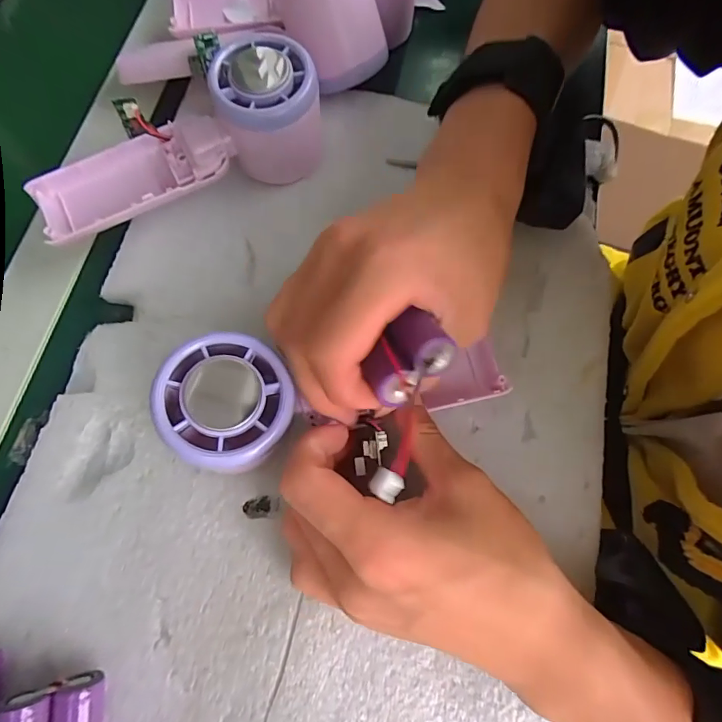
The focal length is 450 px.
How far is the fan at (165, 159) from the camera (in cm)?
25.5
